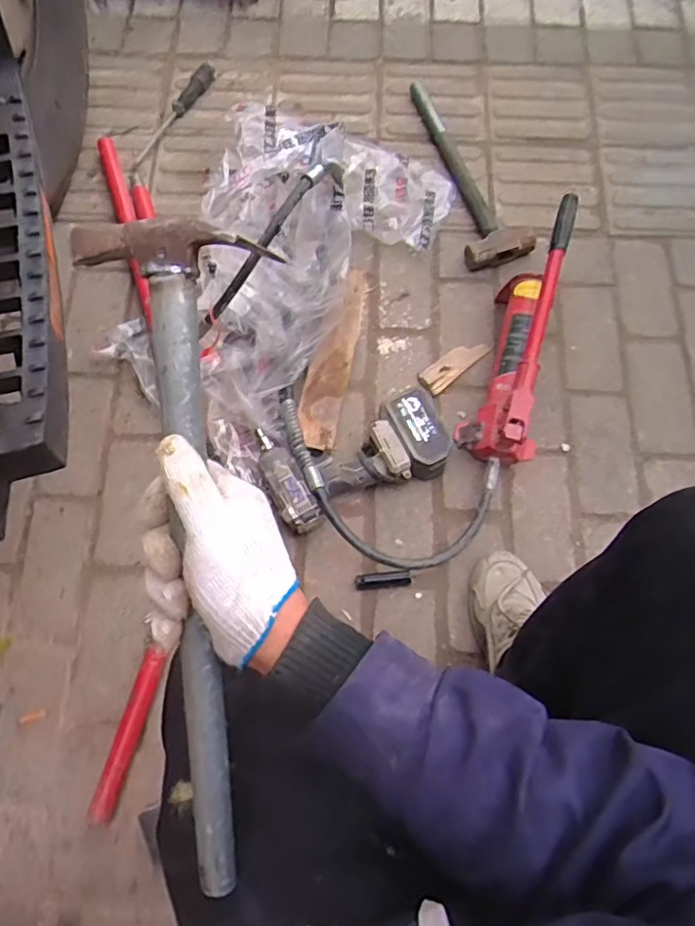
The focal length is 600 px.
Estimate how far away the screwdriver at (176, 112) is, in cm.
110.1
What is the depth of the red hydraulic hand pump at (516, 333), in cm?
89.2
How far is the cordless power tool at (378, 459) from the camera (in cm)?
86.5
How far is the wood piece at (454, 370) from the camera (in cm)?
94.9
